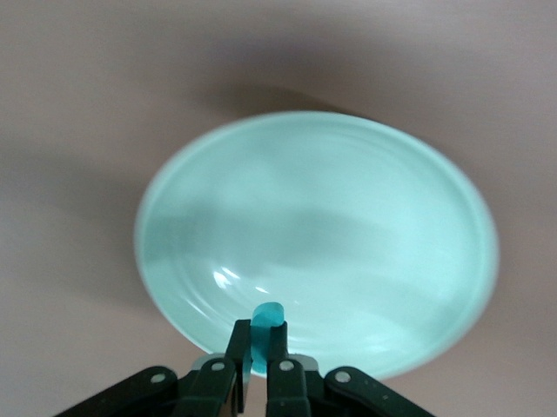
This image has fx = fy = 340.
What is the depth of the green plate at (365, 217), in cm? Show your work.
True span ≈ 21.7 cm
Edge pixels: (138, 211), (497, 270)
Span in pixels = √((497 − 138)² + (270 − 211)²) = 364 px
Depth = focal length × true span / span in pixels = 340 × 21.7 / 364 = 20.3 cm
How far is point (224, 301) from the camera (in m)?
0.235
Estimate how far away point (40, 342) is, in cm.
30.1
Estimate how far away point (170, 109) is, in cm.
17.5
